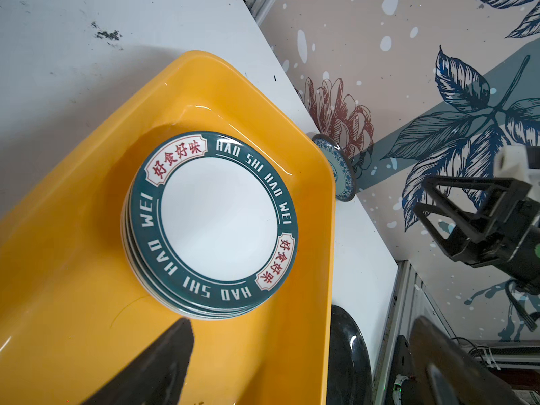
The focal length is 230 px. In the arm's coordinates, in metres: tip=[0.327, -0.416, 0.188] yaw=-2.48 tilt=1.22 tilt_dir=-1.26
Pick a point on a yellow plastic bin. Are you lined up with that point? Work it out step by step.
Yellow plastic bin: at (69, 315)
Going straight down, the gripper lands at: (166, 348)
Gap right in the image ≈ -0.073 m
Gap up in the image ≈ 0.016 m
Image right, in the arm's axes = (cos(yaw), sin(yaw)) = (cos(-2.48), sin(-2.48)) = (-0.789, -0.614)
Image up, in the arm's axes = (-sin(yaw), cos(yaw)) = (0.614, -0.789)
Move = gap right × image right + gap up × image up = -0.073 × (-0.789, -0.614) + 0.016 × (0.614, -0.789) = (0.067, 0.032) m
New position = tip + move = (0.327, -0.416) + (0.067, 0.032) = (0.394, -0.384) m
Length of the move = √(0.067² + 0.032²) = 0.074 m
Lined up (within 0.02 m)? 0.074 ≥ 0.02, so no
